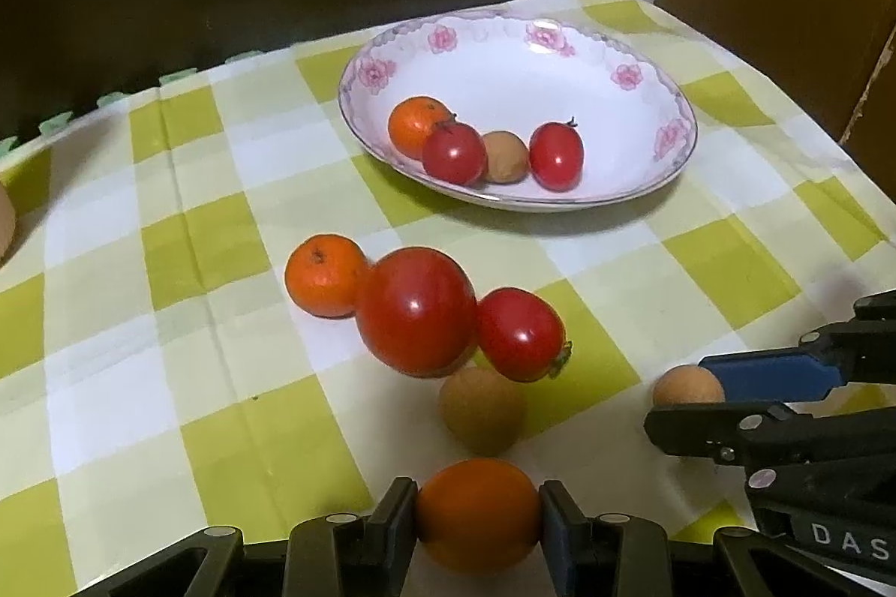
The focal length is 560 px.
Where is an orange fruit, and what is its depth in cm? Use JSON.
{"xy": [476, 512], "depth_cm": 13.3}
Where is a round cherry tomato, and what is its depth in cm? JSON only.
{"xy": [414, 313], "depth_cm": 17.9}
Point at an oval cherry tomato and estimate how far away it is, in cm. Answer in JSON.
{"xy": [556, 146], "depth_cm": 23.8}
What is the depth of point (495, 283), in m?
0.231
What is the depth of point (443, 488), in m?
0.139
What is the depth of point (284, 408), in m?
0.191
